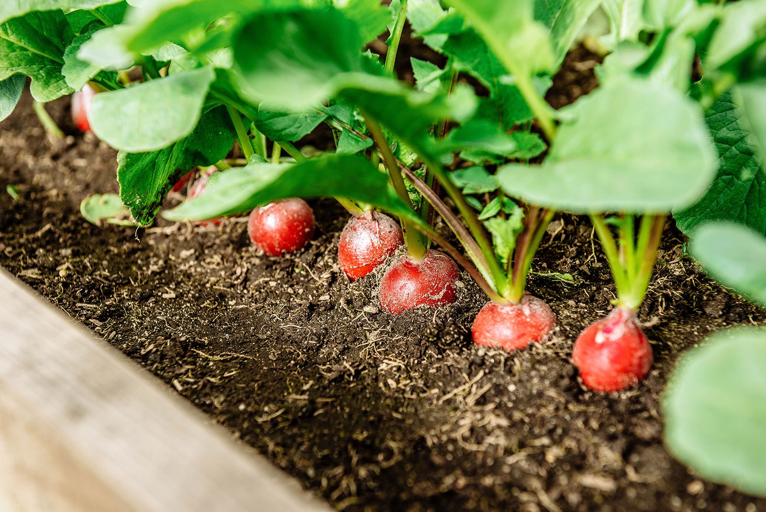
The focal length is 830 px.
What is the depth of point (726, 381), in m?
0.21
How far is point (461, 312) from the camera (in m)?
0.33
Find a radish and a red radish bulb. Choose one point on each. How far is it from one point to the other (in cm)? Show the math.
Radish: pixel (513, 323), depth ≈ 29.6 cm
Red radish bulb: pixel (613, 353), depth ≈ 27.0 cm
Offset across the image ≈ 2.9 cm
Depth offset = 29.6 - 27.0 = 2.6 cm
Straight-line distance = √(offset across the image² + depth offset²) = √(2.9² + 2.6²) = 3.9 cm
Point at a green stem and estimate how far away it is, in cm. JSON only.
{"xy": [400, 189], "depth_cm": 31.1}
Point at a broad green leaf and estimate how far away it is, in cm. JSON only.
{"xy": [296, 185], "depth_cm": 25.5}
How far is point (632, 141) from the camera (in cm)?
23.0
